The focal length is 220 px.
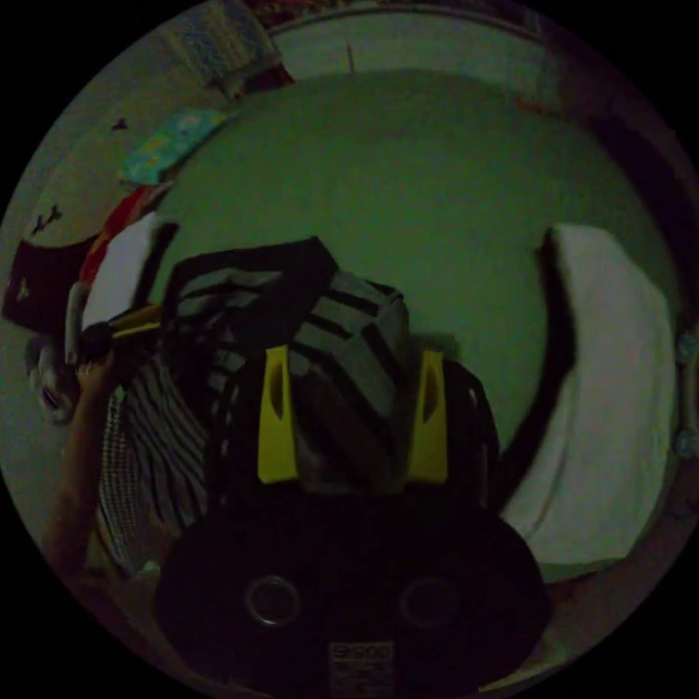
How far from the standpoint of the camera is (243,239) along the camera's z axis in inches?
12.93

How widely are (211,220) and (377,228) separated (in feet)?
1.238

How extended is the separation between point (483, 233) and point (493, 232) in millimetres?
18

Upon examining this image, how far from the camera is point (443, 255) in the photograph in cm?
24.6

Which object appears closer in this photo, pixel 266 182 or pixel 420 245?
pixel 420 245

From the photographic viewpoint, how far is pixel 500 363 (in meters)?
0.206

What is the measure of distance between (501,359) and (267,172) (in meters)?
0.562

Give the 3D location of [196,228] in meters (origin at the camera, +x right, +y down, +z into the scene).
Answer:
(-0.355, -0.279, 0.384)

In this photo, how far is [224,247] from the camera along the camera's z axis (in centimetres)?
33.7

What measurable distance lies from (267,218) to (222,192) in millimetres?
235

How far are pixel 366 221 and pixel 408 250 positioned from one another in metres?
0.079

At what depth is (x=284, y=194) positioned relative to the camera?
334 millimetres

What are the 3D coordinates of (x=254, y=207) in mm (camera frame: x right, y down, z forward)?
(-184, -273, 345)

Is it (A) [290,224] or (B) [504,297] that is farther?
(A) [290,224]

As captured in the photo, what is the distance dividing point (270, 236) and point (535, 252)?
0.402 metres

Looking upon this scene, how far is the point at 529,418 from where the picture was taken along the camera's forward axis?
0.578 ft

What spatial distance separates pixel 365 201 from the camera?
29.0cm

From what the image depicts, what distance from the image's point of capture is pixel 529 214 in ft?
0.740

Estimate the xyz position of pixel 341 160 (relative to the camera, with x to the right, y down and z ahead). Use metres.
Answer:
(-0.020, -0.366, 0.328)

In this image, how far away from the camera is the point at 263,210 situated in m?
0.336
